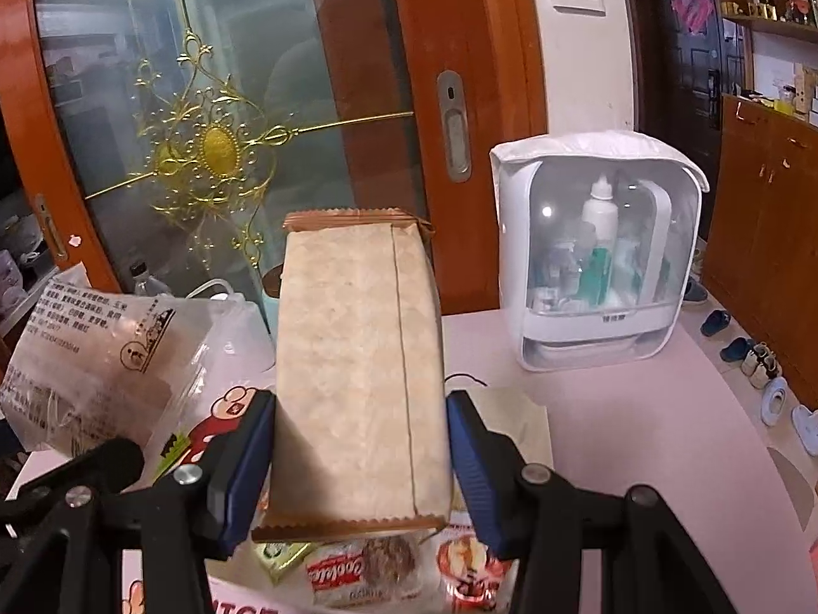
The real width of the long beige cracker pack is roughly 5.2 cm.
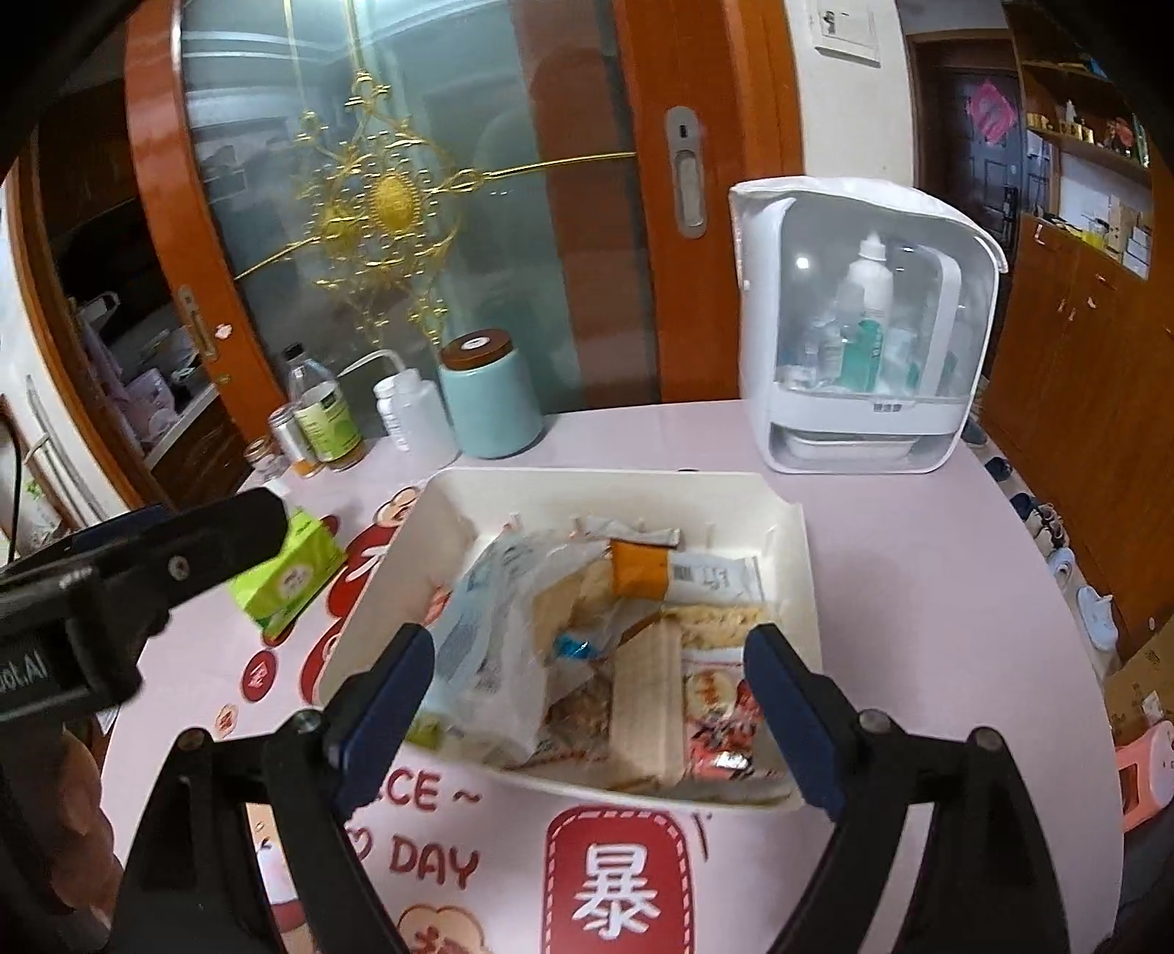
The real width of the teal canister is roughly 10.4 cm.
